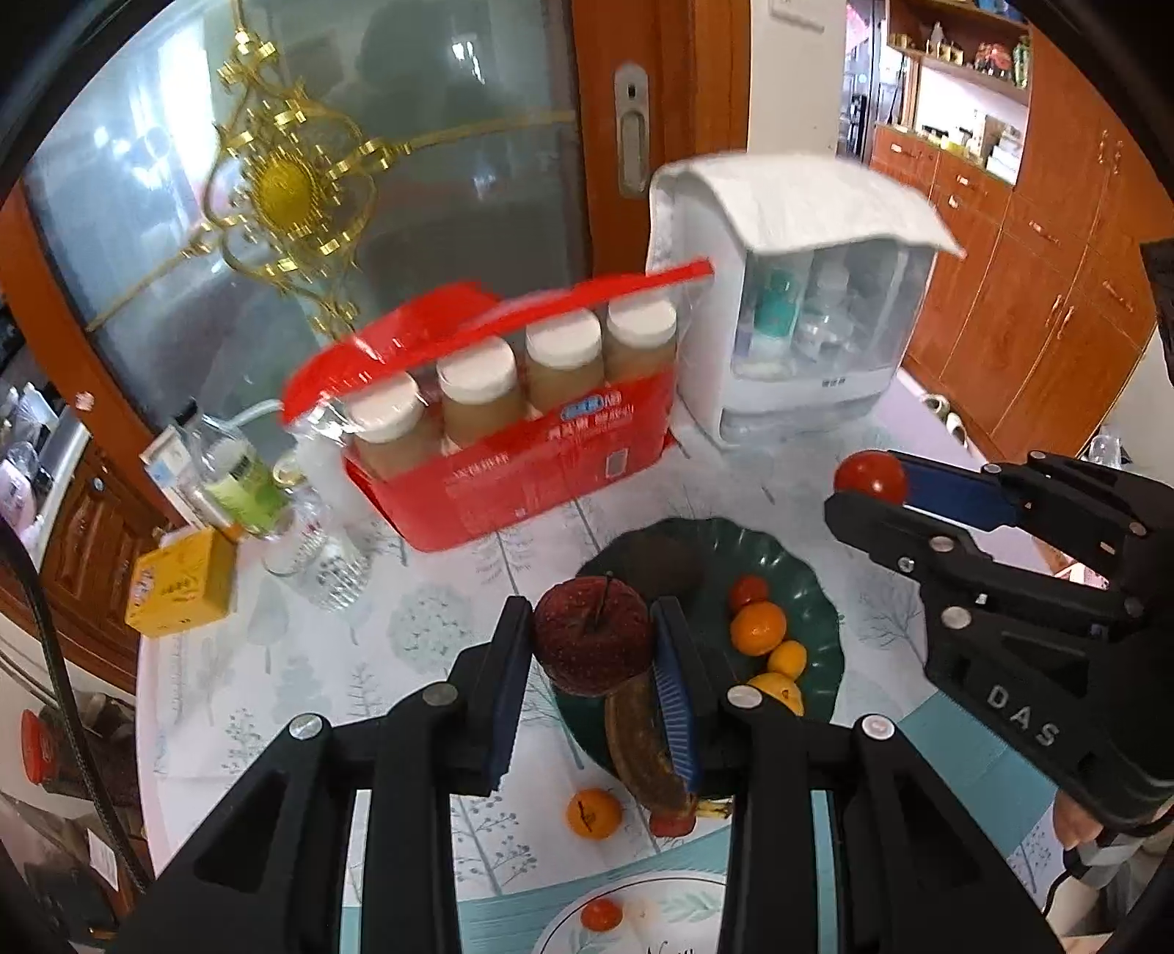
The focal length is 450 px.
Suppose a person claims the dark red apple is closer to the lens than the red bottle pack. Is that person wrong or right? right
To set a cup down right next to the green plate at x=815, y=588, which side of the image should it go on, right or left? right
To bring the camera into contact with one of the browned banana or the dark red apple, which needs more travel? the browned banana
